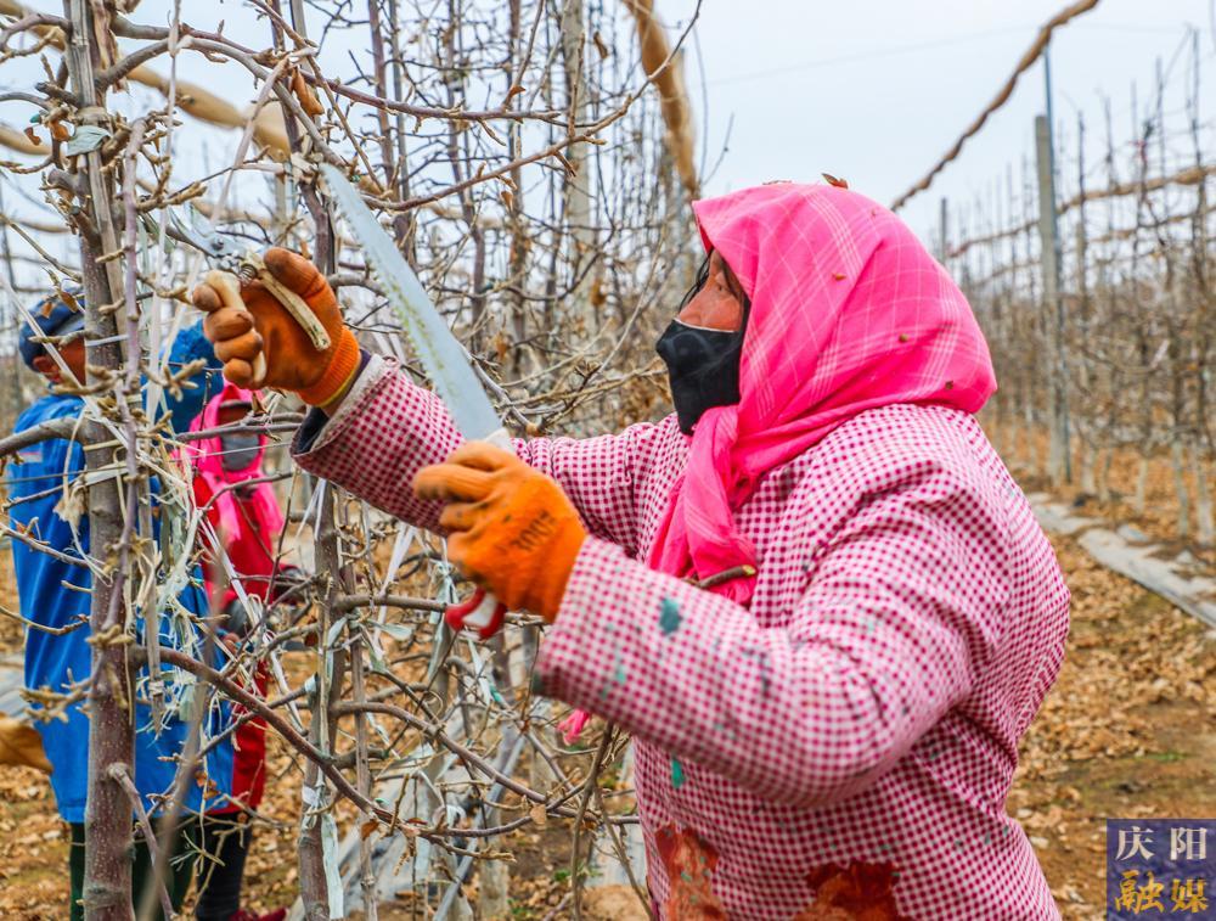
Can you tell me which is farther away, the orange work glove @ (506, 526) or the black face mask?
The black face mask.
Is the breadth of the pruning saw smaller than 0.079 m? Yes or no?
Yes.
How long is the pruning saw in reality in metres?
~0.46 m.
From the image, estimate how long the glove cuff @ (556, 571) really is. Measure in metres.
~0.09 m.
I'm curious how wide the checkered sleeve @ (804, 666) is. Measure in metres.
~0.20 m.
How wide do my fingers need to spread to hold the orange work glove @ (506, 526) in metres?
~0.11 m.
Along the viewing direction, how far away is the pruning saw in metres?
~1.53 m.
